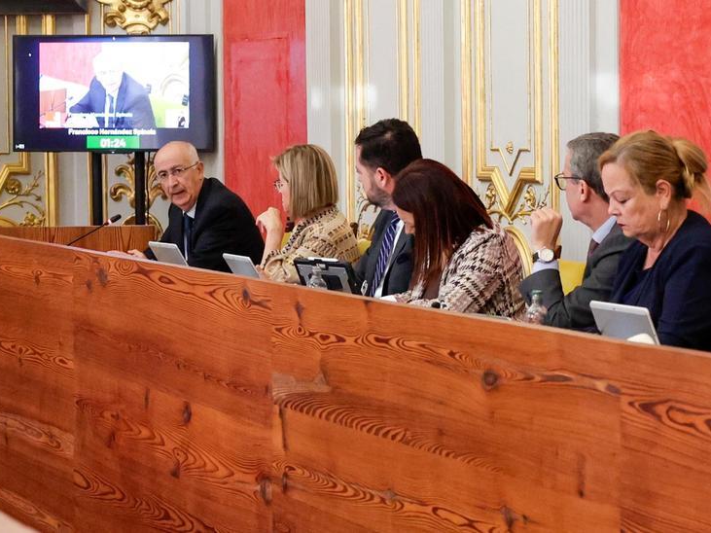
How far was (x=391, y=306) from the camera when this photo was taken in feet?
7.79

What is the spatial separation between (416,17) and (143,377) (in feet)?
9.99

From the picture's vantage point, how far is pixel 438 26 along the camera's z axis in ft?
18.8

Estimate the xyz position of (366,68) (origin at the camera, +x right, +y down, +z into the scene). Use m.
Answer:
(0.05, -0.85, 6.22)

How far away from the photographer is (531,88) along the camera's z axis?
17.0 feet

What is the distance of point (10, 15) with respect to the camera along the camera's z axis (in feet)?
25.7

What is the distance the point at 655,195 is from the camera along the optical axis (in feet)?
10.6

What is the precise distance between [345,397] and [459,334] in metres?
0.38

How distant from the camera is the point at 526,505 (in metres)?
2.12

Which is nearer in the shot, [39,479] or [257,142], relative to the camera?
[39,479]

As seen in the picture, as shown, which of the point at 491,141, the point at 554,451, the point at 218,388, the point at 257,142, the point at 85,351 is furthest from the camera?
the point at 257,142

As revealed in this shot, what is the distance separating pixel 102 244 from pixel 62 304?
6.36 ft

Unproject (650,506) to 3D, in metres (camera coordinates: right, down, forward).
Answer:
(0.38, 0.31, 1.89)

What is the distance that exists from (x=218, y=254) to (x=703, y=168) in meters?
2.30

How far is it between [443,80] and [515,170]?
60 cm

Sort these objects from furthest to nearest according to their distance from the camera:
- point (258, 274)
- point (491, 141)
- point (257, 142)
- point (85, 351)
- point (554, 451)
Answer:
point (257, 142) → point (491, 141) → point (258, 274) → point (85, 351) → point (554, 451)

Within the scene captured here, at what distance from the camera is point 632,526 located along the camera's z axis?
1924 millimetres

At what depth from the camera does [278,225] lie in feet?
17.9

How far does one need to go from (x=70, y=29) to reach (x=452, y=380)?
6122 millimetres

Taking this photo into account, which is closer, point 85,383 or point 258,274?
point 85,383

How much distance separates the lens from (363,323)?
2.45 metres

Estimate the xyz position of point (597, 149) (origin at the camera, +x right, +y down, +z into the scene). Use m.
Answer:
(0.65, -0.32, 3.93)

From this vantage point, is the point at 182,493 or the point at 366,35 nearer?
the point at 182,493
